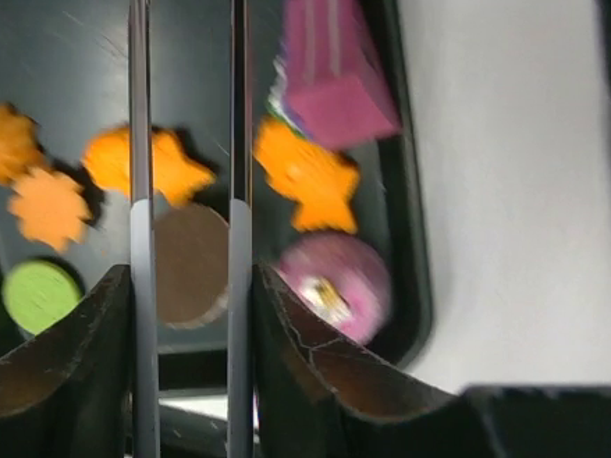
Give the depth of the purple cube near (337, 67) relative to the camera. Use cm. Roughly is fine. Around 22 centimetres
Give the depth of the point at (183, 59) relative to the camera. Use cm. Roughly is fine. Around 28 centimetres
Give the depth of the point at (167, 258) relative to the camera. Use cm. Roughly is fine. Around 28 centimetres
